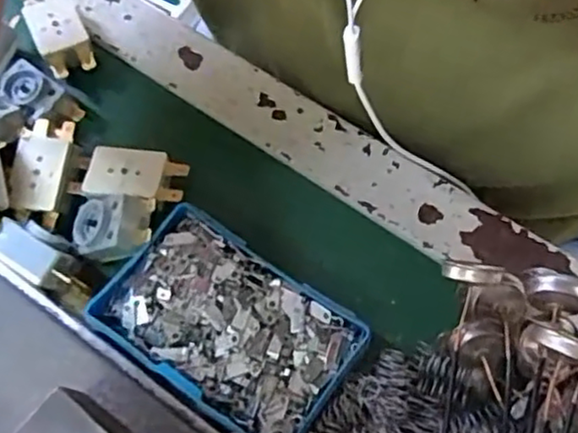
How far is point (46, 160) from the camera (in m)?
0.341
